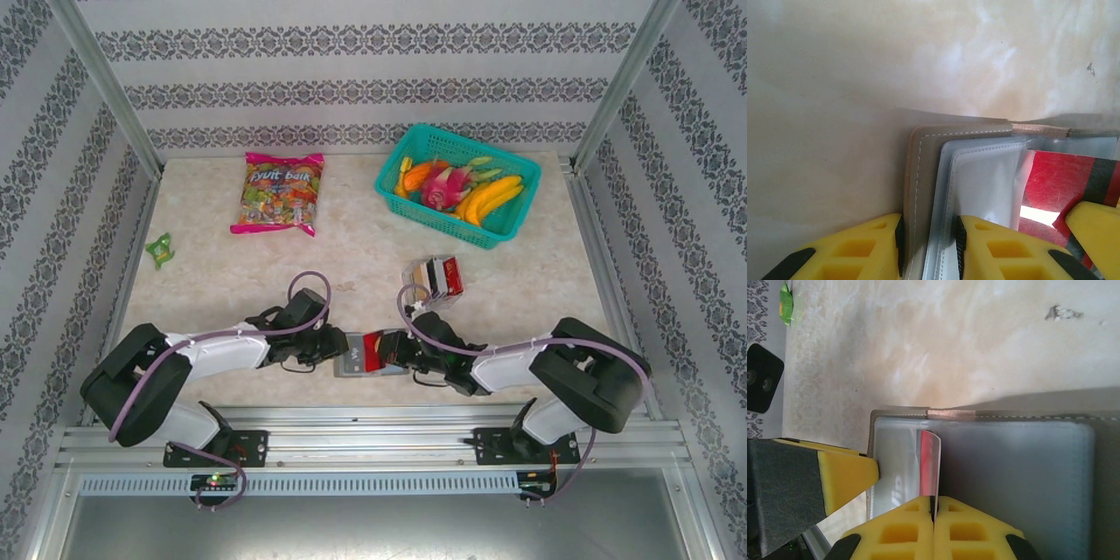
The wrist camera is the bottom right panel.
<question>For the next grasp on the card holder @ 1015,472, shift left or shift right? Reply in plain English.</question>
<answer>Measured against the claw, the card holder @ 1015,472 lies right.</answer>
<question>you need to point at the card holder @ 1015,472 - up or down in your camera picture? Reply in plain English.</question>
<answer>Aiming the end effector at the card holder @ 1015,472 requires, in the camera image, a move up.</answer>
